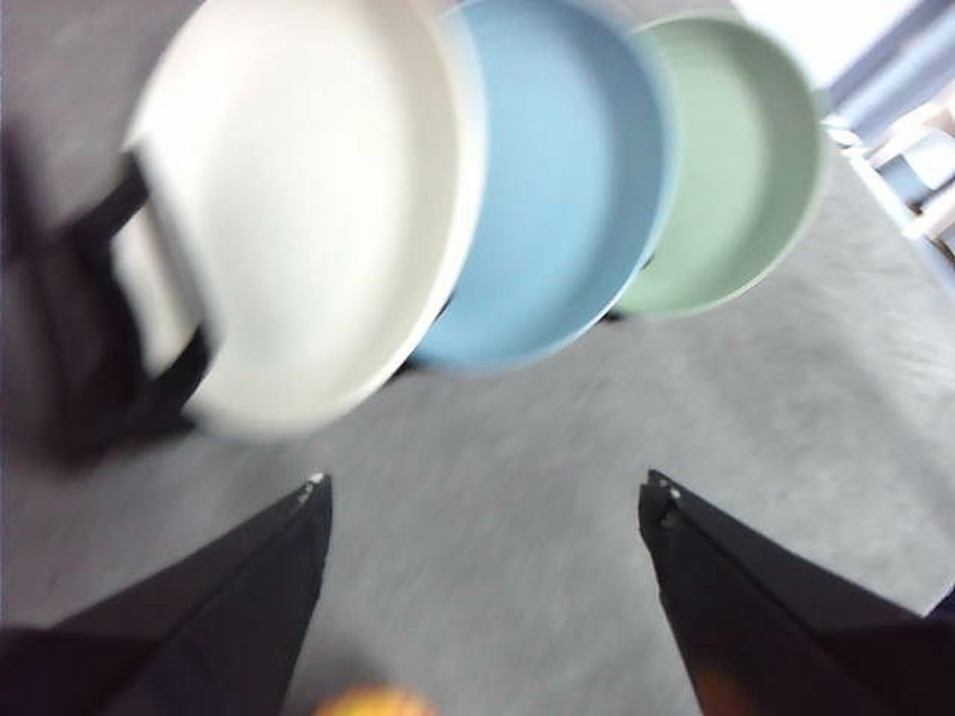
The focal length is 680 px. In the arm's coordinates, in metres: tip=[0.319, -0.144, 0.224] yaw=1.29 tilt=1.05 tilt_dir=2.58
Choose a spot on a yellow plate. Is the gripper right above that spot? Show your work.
Yellow plate: at (297, 208)
Spot straight below the gripper: (265, 693)
Error right in the image ≈ -0.040 m, ignoring height (the point only appears right of the landing spot because of the viewpoint)
Error up in the image ≈ 0.186 m
Image right, in the arm's axes = (cos(yaw), sin(yaw)) = (cos(1.29), sin(1.29)) = (0.277, 0.961)
Image up, in the arm's axes = (-sin(yaw), cos(yaw)) = (-0.961, 0.277)
Move = error right × image right + error up × image up = -0.040 × (0.277, 0.961) + 0.186 × (-0.961, 0.277) = (-0.190, 0.013) m
Goal = tip + move = (0.319, -0.144) + (-0.190, 0.013) = (0.129, -0.131) m
Length of the move = √((-0.190)² + 0.013²) = 0.190 m
Lined up (within 0.02 m)? 0.190 ≥ 0.02, so no
